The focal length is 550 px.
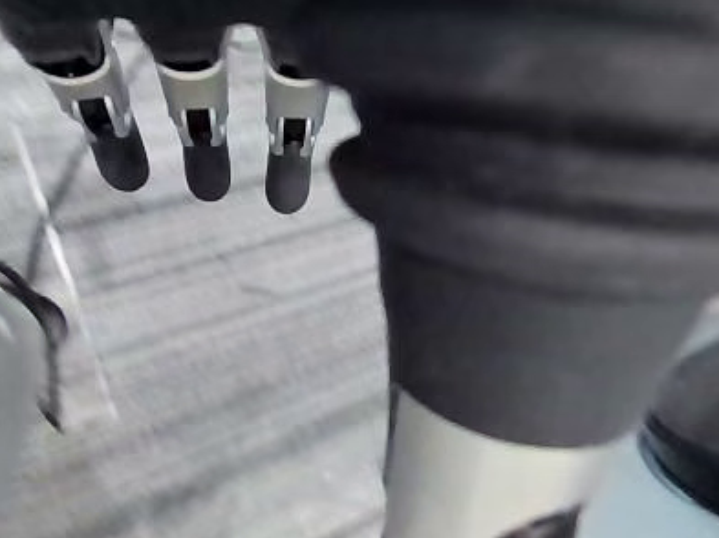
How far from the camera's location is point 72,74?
0.119 metres

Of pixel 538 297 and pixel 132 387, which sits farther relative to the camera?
pixel 132 387

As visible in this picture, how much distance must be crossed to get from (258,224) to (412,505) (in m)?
0.612

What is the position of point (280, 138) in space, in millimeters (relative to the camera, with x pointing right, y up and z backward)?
(-24, 39, -164)

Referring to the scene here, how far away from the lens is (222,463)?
1.971ft

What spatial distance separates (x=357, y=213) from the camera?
63mm

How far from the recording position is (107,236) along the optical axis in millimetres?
596

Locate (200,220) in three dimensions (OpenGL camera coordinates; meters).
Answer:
(-0.192, 0.058, -0.643)

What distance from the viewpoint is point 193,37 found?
0.100 meters

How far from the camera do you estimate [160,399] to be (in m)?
0.589

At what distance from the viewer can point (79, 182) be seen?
23.42 inches

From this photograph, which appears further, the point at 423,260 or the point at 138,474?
the point at 138,474

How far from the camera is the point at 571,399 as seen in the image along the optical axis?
6.5 centimetres

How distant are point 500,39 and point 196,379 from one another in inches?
24.12

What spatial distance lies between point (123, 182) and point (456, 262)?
15.0cm

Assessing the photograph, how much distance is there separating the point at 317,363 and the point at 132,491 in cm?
25.1

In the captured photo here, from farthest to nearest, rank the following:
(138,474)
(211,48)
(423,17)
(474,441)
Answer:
1. (138,474)
2. (211,48)
3. (474,441)
4. (423,17)

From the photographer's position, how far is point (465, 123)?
5.2 cm

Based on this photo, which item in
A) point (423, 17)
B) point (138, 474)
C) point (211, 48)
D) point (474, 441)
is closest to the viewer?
point (423, 17)

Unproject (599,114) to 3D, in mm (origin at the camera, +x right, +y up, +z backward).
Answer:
(18, 12, -47)

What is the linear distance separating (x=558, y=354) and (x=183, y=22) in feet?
0.195

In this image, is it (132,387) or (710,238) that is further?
(132,387)

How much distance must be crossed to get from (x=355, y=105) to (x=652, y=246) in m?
0.030
